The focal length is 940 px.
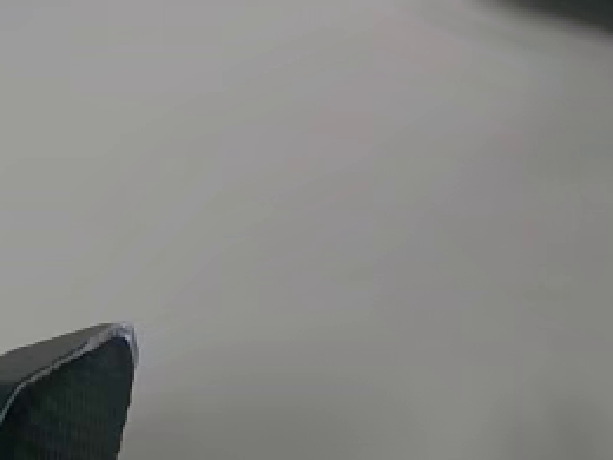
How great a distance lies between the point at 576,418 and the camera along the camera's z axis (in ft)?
0.491

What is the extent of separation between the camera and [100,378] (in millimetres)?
93

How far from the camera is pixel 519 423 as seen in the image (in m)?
0.151

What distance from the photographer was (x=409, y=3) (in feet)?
0.845

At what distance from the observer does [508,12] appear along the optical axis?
0.811ft
